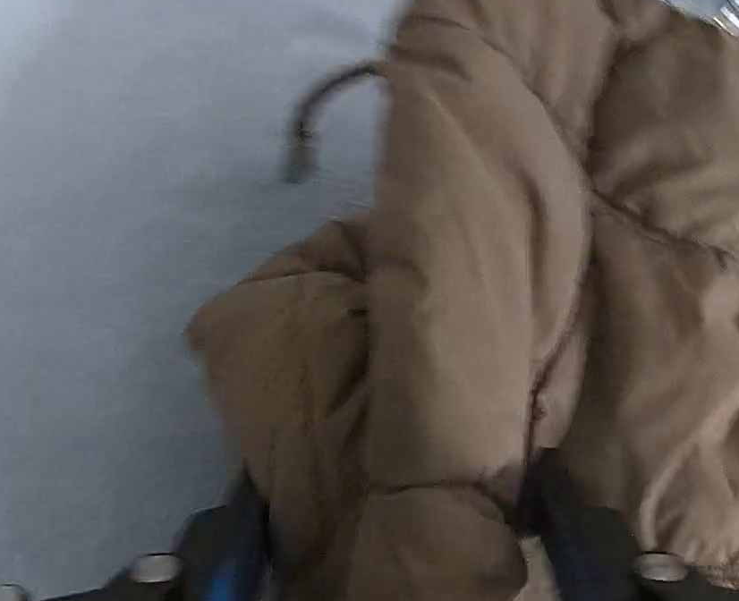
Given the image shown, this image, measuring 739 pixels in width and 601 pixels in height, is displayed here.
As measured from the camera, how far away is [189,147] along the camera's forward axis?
0.188 m

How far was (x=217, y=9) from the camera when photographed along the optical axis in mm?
213

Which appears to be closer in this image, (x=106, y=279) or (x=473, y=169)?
(x=473, y=169)

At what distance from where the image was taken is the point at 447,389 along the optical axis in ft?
0.302

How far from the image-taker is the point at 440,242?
96mm

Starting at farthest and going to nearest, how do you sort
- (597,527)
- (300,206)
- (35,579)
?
1. (300,206)
2. (35,579)
3. (597,527)

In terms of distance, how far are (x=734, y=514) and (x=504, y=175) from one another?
0.113m

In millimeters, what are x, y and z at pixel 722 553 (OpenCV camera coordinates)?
(96, 69, 117)

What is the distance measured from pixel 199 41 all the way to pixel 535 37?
14.7cm

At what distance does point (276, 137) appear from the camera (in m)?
0.206

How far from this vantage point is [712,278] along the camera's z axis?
0.126 meters

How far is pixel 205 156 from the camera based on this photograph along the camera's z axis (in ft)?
0.622

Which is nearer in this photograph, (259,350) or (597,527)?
(597,527)

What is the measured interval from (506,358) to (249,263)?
0.365 ft

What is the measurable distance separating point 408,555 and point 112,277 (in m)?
0.128

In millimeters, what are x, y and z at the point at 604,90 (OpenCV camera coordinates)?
(62, -57, 130)

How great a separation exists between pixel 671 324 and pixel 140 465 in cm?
15.1

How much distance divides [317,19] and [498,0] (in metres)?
0.151

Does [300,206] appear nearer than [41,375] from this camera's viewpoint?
No

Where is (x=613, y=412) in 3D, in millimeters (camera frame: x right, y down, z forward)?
(57, 26, 119)

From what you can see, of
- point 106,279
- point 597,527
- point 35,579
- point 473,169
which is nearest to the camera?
point 597,527

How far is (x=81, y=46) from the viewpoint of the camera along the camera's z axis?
0.178 metres

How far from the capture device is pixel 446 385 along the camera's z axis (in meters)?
0.092
